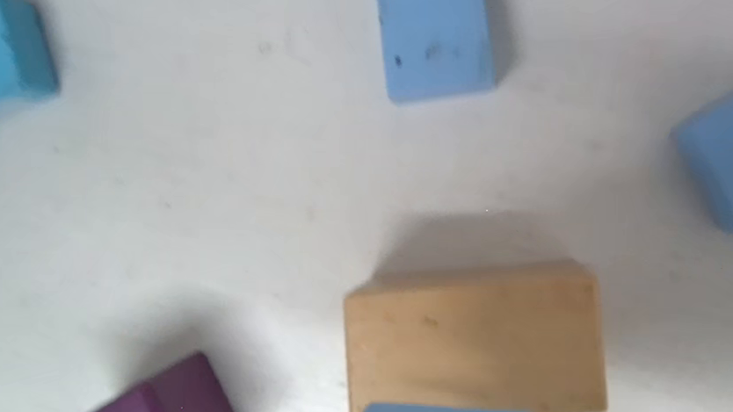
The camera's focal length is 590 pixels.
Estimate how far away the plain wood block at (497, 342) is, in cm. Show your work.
True size ≈ 5.8 cm
Opposite edges: (347, 351), (600, 336)
Apparent size = √((600 − 347)² + (351 − 336)²) = 253 px
Depth = focal length × true size ÷ apparent size = 590 × 5.8 ÷ 253 = 13.5 cm
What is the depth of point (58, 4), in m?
0.174
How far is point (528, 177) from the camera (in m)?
0.166
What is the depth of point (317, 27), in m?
0.170
